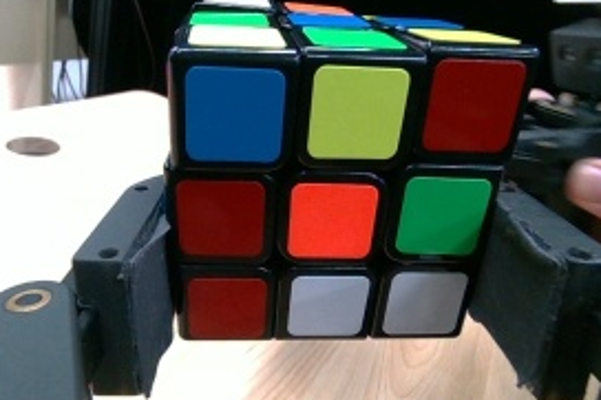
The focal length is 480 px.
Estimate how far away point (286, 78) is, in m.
0.075
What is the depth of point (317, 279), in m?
0.091
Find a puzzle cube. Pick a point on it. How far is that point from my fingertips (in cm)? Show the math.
Where the fingertips would meet: pixel (309, 232), depth ≈ 11.4 cm
Puzzle cube: pixel (336, 169), depth ≈ 8.2 cm
Ahead = object depth - fingertip depth = 8.2 - 11.4 = -3.2 cm
Right of the fingertips ≈ 0.2 cm
Down from the fingertips ≈ -1.3 cm
Total distance = sqrt(ahead^2 + right^2 + down^2) = sqrt((-3.2)^2 + 0.2^2 + (-1.3)^2) = 3.5 cm
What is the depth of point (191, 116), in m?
0.077
